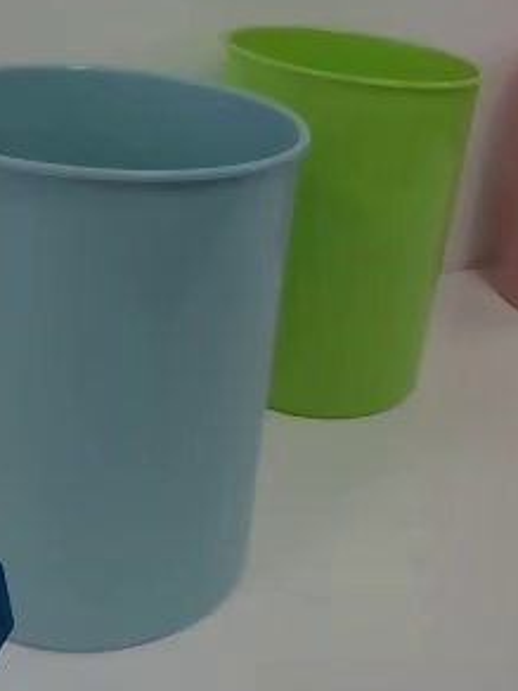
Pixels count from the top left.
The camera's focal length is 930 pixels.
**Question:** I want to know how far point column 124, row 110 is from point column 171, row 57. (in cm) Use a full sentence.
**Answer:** The distance separating point column 124, row 110 and point column 171, row 57 is roughly 17.1 centimeters.

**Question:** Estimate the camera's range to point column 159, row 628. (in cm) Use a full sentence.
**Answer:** From where the picture was taken, point column 159, row 628 is about 42.6 centimeters away.

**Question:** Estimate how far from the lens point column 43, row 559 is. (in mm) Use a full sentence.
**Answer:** The camera sees point column 43, row 559 at a depth of 395 millimeters.

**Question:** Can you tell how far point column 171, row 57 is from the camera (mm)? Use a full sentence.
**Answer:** Relative to the camera, point column 171, row 57 sits at a depth of 610 millimeters.

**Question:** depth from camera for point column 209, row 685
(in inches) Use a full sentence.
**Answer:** From the lens, point column 209, row 685 is about 16.1 inches away.

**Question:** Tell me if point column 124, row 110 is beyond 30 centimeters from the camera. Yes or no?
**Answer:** yes

